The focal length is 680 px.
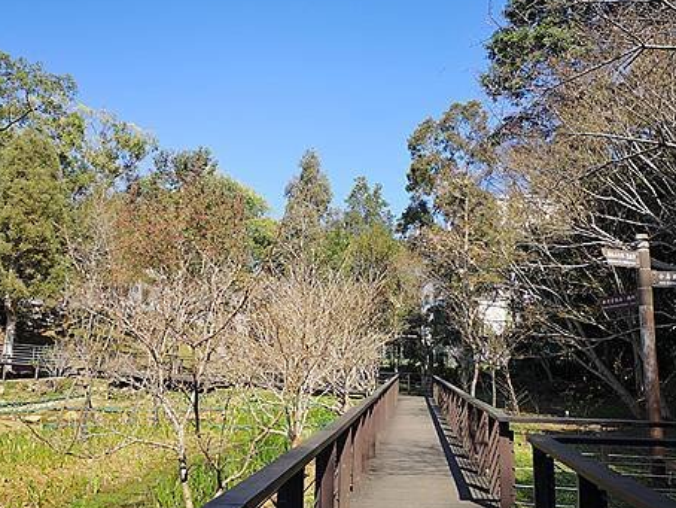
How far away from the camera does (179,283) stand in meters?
7.63

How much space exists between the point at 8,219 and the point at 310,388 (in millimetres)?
20216

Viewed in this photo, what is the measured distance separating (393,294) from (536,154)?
49.4 ft

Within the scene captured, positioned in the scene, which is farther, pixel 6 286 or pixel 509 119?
pixel 6 286

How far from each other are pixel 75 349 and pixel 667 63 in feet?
32.9

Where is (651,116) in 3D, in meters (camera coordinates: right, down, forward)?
(3.83, -1.67, 8.13)

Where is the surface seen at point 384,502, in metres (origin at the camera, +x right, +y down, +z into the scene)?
(0.37, 1.98, 5.34)

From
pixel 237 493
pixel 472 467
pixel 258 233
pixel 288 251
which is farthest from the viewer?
pixel 258 233

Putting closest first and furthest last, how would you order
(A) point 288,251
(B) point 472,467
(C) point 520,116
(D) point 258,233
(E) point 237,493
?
1. (E) point 237,493
2. (B) point 472,467
3. (C) point 520,116
4. (A) point 288,251
5. (D) point 258,233

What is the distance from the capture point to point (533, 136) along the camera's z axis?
1125 cm

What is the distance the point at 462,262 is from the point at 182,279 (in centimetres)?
1102

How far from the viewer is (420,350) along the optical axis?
94.6 ft

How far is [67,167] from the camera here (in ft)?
108

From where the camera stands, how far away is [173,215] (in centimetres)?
2512

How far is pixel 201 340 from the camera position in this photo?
21.7 feet

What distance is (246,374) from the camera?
30.4 feet

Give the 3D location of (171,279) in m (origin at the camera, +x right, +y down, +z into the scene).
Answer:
(-2.46, 0.38, 10.17)

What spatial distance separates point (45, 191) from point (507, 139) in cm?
1936

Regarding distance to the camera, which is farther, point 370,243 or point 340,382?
point 370,243

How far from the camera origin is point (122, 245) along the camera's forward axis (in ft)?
74.7

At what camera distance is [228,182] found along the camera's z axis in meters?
36.6

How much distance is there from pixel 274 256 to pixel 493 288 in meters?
11.0

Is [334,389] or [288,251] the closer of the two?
[334,389]
